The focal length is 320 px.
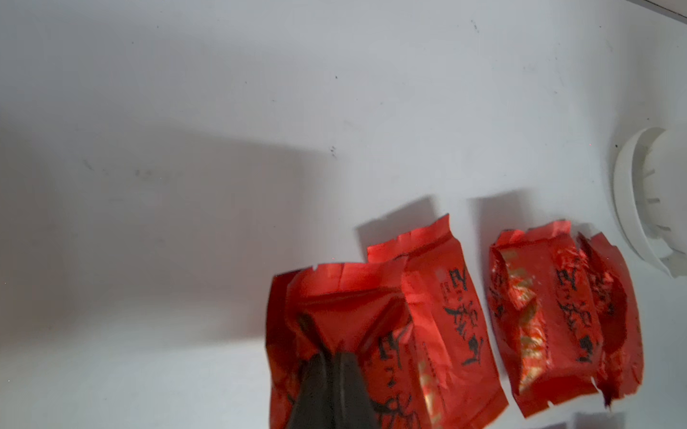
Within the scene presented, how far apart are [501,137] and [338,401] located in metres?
0.21

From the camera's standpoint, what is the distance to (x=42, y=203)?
4.75 inches

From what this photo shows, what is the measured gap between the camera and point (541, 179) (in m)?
0.24

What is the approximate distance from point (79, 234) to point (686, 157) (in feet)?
1.21

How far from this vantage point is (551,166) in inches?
9.66

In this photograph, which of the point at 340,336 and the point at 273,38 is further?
the point at 273,38

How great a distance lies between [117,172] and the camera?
13.2 cm

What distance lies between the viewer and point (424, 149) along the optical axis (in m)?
0.20

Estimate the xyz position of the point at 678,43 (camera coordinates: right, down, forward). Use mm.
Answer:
(379, -182, 360)

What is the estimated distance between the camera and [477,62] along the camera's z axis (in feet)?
0.74

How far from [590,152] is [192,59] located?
302 millimetres

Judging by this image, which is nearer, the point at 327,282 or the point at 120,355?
the point at 327,282

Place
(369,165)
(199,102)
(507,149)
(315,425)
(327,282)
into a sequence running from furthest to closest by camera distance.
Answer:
(507,149) > (369,165) > (199,102) > (327,282) > (315,425)

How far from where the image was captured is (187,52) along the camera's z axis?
0.482ft

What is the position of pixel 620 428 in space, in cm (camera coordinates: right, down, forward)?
(19.3, 13.9, 24.5)

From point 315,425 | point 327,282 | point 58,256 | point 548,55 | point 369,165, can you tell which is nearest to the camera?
point 315,425

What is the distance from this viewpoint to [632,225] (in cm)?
26.4

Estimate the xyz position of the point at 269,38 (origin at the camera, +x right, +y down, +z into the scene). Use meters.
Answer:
(-0.040, -0.089, 0.164)

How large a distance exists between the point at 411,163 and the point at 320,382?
0.14 m

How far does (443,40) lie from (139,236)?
0.21 m

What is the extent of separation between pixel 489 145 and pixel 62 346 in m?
0.24

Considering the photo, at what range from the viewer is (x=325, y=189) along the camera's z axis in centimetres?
16.9

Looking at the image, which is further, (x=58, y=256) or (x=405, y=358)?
(x=58, y=256)
